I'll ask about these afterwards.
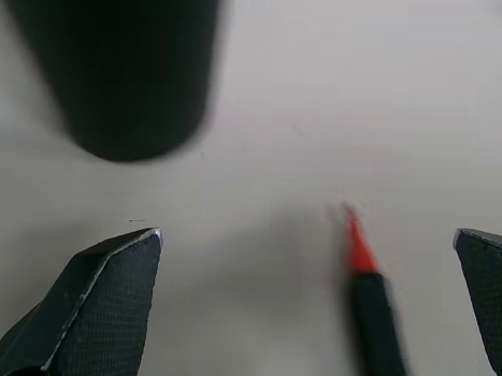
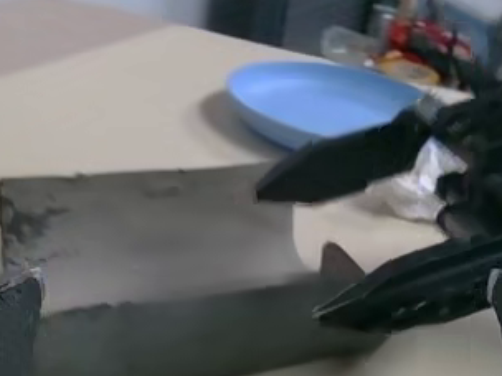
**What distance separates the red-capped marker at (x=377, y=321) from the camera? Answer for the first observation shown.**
About 134 millimetres.

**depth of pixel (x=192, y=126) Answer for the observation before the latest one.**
About 170 millimetres.

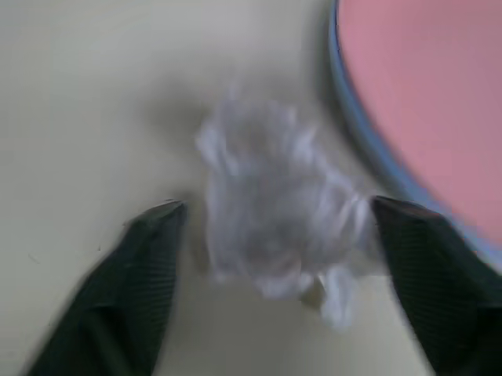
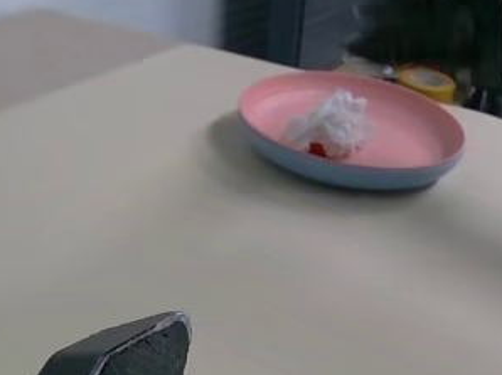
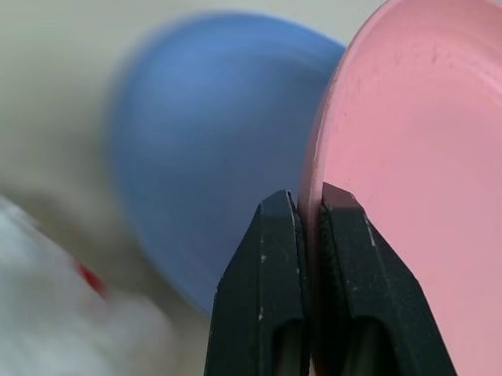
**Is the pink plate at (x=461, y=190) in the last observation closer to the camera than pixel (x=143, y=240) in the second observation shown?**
Yes.

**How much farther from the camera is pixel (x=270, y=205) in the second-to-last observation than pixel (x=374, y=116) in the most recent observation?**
333 millimetres.

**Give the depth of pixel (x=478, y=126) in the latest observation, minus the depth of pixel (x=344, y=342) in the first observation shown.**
37 millimetres.

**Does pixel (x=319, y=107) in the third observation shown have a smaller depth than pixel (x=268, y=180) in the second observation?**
Yes.

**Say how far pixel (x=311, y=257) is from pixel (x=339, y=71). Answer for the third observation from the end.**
About 77 millimetres.

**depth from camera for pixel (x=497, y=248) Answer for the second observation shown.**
About 224 millimetres.

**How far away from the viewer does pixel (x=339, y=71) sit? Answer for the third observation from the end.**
About 125 millimetres.

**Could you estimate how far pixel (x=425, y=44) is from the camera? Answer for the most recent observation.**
About 154 millimetres.

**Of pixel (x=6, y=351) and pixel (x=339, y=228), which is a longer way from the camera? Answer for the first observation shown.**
Pixel (x=339, y=228).

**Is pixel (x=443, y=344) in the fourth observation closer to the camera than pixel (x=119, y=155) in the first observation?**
No.

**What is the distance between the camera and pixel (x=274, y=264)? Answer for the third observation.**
About 93 millimetres.

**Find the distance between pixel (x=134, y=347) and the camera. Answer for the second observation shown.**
About 231 millimetres.

